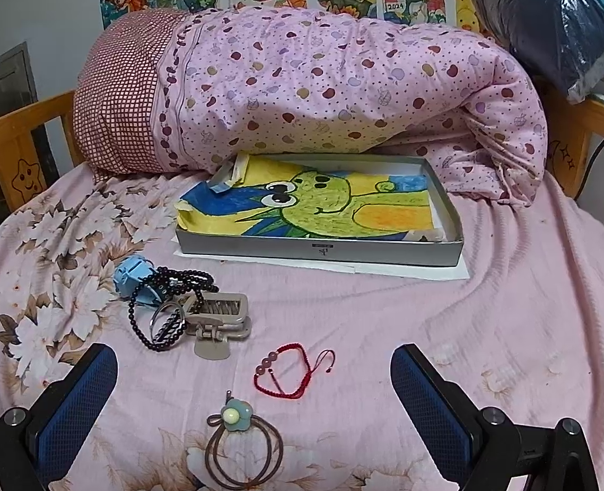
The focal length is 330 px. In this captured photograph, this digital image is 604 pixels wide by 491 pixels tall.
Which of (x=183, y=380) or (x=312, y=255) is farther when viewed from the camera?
(x=312, y=255)

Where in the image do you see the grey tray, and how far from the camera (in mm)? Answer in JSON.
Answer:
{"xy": [321, 249], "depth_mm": 367}

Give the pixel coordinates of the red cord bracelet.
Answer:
[286, 374]

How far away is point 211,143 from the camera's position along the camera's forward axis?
1.696ft

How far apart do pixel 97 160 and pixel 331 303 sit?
0.556m

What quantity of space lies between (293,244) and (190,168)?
0.326 m

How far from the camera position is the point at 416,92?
0.425 m

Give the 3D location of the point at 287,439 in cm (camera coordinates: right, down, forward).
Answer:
(-0.6, 13.8, 20.3)

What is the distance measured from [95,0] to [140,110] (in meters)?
0.996

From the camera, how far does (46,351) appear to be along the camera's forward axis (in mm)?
246

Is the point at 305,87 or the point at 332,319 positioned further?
the point at 305,87

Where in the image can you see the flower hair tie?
(241,445)

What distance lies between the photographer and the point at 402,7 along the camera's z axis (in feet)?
3.101

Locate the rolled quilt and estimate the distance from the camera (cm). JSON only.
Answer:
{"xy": [313, 96], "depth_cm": 45.4}

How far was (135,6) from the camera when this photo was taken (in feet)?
2.953

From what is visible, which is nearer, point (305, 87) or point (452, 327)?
point (452, 327)

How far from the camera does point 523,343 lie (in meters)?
0.248

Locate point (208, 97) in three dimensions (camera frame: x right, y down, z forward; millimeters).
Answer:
(-148, -247, 483)

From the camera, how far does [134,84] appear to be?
50.7cm

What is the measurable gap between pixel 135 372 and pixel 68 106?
0.729 meters

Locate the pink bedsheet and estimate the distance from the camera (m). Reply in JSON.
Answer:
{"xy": [524, 307], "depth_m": 0.278}

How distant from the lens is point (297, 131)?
482mm
